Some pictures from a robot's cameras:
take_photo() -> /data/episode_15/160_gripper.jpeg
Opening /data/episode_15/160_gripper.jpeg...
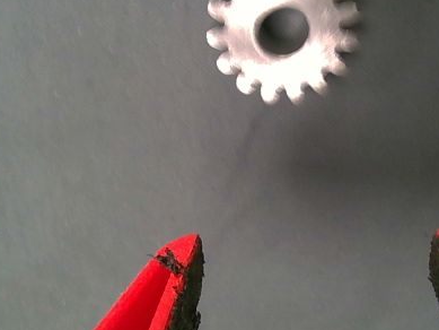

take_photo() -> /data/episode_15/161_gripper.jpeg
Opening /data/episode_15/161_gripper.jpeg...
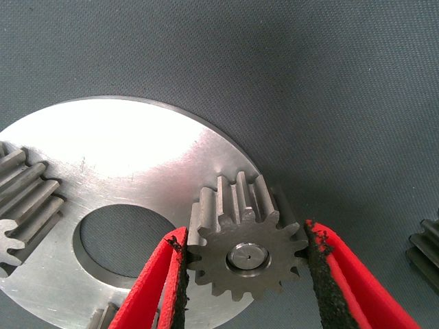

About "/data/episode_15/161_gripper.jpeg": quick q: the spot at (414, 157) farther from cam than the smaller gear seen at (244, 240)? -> yes
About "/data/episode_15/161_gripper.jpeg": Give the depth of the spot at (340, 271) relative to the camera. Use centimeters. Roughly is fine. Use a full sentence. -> Looking through the camera, the spot at (340, 271) is about 7 cm away.
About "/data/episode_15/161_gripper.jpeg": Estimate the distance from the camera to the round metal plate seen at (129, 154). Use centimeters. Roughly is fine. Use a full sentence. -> The round metal plate seen at (129, 154) sits 10 cm from the camera.
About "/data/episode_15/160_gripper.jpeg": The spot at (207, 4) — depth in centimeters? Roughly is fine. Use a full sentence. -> The distance between the lens and the spot at (207, 4) is 14 cm.
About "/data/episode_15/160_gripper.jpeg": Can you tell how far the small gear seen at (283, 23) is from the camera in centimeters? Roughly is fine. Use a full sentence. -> The distance from the camera to the small gear seen at (283, 23) is 13 cm.
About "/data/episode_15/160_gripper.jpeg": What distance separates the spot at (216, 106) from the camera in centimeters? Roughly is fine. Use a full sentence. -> The spot at (216, 106) appears at a camera distance of 16 cm.
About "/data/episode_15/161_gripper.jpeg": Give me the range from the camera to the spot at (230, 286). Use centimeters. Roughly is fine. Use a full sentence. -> The z-distance from the camera to the spot at (230, 286) is 9 cm.
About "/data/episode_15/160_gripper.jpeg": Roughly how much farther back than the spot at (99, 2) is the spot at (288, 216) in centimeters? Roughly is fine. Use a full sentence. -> The spot at (288, 216) is farther from the camera than the spot at (99, 2) by 4 cm.
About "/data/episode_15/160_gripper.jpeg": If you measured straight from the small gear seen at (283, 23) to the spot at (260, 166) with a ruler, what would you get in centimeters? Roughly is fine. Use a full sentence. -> Going straight from the small gear seen at (283, 23) to the spot at (260, 166) covers 6 cm.
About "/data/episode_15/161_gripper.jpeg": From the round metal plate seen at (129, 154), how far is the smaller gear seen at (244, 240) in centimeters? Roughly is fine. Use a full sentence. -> The Euclidean distance from the round metal plate seen at (129, 154) to the smaller gear seen at (244, 240) measures 5 cm.
